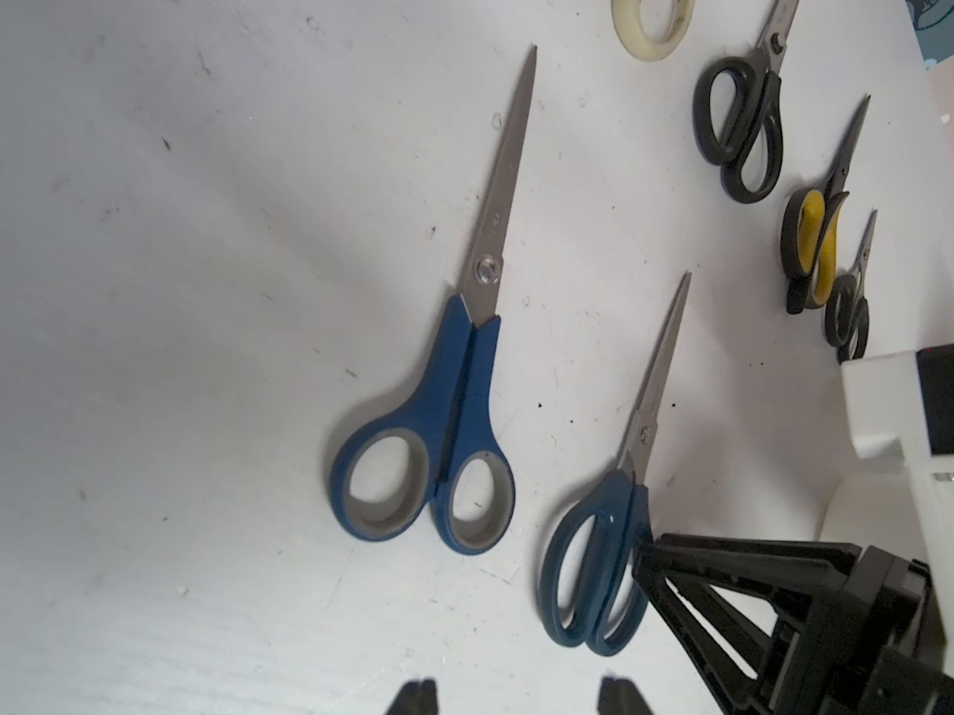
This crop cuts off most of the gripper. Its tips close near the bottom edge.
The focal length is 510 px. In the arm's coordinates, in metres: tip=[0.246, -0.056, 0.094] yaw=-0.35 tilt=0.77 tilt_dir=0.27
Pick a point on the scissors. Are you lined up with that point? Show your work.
Scissors: at (440, 422)
Where the gripper would land, going straight down: (358, 570)
Gap right in the image ≈ 0.025 m
Gap up in the image ≈ 0.043 m
Image right, in the arm's axes = (cos(yaw), sin(yaw)) = (cos(-0.35), sin(-0.35)) = (0.939, -0.343)
Image up, in the arm's axes = (-sin(yaw), cos(yaw)) = (0.343, 0.939)
Move = gap right * image right + gap up * image up = 0.025 * (0.939, -0.343) + 0.043 * (0.343, 0.939) = (0.038, 0.032) m
New position = tip + move = (0.246, -0.056) + (0.038, 0.032) = (0.284, -0.024) m
Length of the move = sqrt(0.038^2 + 0.032^2) = 0.050 m
Lined up (within 0.02 m)? 0.050 >= 0.02, so no
